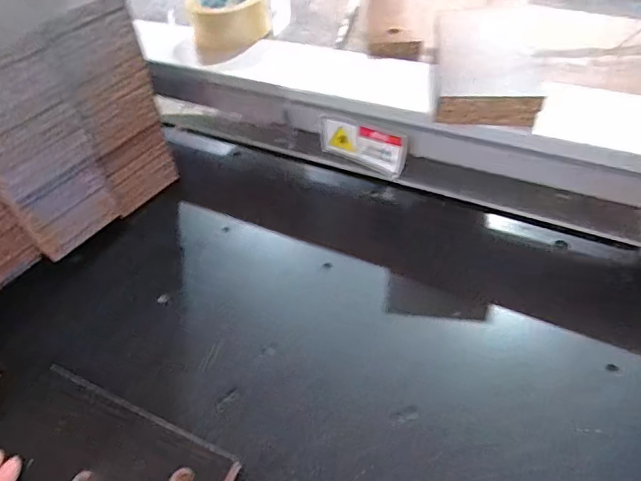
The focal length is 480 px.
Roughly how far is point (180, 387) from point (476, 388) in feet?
0.815

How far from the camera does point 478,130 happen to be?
0.451 meters

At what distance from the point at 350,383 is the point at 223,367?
112 mm

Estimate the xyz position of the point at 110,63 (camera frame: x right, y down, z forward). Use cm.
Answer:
(-21.2, -17.9, 47.2)

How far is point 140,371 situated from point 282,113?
321mm

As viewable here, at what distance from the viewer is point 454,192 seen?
1.669 ft

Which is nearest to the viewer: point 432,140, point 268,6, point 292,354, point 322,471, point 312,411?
point 322,471

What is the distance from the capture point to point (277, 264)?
495 mm

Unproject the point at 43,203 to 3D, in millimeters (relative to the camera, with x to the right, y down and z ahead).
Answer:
(-276, -37, 466)

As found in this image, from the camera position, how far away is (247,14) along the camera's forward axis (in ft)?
2.018

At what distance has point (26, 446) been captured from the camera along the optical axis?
37.0 cm

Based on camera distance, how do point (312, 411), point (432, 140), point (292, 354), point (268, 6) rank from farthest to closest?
point (268, 6) → point (432, 140) → point (292, 354) → point (312, 411)

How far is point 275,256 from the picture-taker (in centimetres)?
50.4

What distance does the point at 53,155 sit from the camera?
45.1cm

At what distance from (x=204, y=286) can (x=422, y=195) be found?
264 millimetres

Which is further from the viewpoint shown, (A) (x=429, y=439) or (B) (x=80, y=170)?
(B) (x=80, y=170)

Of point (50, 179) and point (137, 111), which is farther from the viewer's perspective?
point (137, 111)

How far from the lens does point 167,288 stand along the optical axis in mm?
483

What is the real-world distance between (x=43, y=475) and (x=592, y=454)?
0.399 m

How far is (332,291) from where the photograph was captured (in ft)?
1.534

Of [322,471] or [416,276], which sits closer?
[322,471]

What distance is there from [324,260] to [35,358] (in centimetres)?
28.9

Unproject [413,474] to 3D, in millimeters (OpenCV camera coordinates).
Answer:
(66, 168, 345)
